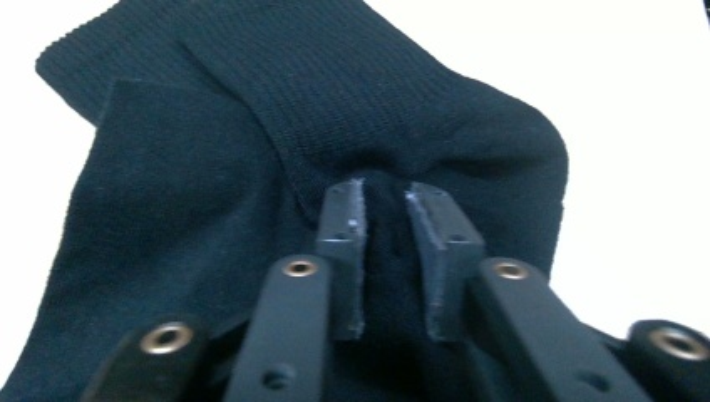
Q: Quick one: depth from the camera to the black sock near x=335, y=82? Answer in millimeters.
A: 128
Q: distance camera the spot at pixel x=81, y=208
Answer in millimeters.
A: 100
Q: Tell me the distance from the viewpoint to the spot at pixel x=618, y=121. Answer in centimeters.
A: 12.8
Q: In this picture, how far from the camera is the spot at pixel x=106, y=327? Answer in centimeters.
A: 9.7
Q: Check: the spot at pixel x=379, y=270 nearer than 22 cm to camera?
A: Yes.
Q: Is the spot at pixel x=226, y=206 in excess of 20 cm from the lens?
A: No.
